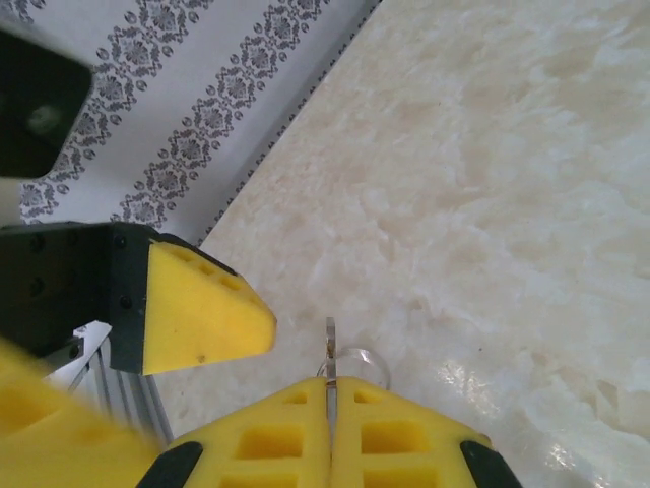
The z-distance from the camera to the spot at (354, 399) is 8.0 cm.
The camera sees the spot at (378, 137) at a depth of 44.8 cm.
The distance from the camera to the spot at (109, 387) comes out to 56.0 cm.
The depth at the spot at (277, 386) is 36.3 cm.
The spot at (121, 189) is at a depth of 58.4 cm.
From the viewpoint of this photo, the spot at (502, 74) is 37.4 cm away.
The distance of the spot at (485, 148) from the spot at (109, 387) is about 57.0 cm.
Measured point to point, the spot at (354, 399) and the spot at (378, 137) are 40.2 cm apart.
